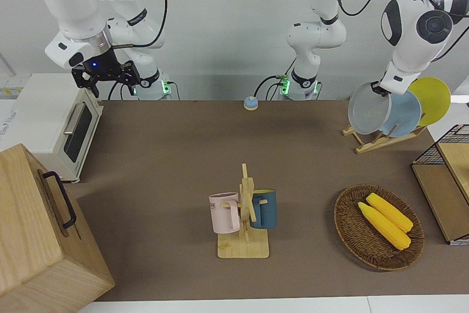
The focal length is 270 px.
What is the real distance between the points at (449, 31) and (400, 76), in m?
0.149
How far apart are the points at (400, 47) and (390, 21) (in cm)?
6.8
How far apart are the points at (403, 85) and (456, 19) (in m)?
0.175
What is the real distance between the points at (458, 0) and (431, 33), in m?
0.124
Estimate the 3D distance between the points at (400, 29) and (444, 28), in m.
0.086
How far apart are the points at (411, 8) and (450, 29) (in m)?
0.096
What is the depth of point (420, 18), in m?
0.600
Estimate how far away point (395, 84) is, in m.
0.731
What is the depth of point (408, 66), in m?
0.689
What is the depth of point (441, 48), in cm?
61.4
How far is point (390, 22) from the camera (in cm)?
66.6
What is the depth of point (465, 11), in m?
0.634
